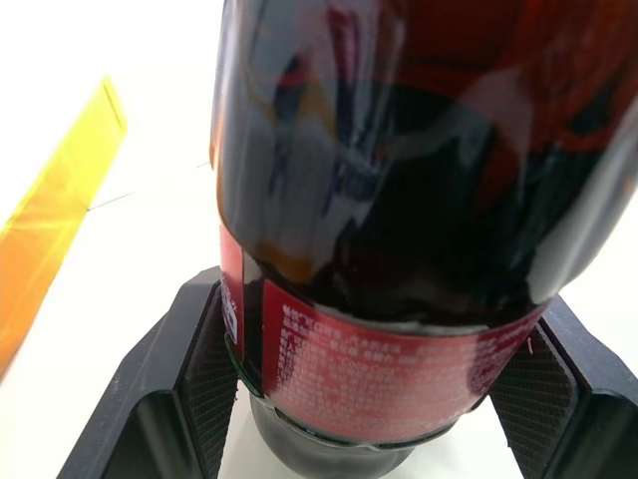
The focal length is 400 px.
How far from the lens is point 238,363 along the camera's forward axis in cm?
6.9

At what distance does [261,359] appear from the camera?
6.1cm

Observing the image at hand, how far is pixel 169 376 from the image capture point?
0.192 feet

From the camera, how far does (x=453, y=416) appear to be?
0.214 ft

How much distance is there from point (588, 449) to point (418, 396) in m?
0.029

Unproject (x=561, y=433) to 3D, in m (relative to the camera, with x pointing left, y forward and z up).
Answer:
(-0.038, 0.062, -0.031)

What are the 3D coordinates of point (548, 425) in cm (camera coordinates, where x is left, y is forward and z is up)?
(-3.8, 6.4, -3.0)

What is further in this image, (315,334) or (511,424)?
(511,424)

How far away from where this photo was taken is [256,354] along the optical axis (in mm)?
61

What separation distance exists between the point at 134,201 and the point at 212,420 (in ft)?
0.442

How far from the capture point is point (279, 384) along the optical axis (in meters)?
0.062

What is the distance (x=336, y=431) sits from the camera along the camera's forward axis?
0.205 feet

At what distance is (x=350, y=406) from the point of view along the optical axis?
0.058m

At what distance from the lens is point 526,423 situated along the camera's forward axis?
2.71 inches

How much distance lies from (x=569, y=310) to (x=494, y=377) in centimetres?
1.8

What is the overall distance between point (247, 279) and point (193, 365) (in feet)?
0.058

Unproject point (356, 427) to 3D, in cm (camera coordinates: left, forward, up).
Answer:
(-0.6, 6.1, -2.9)
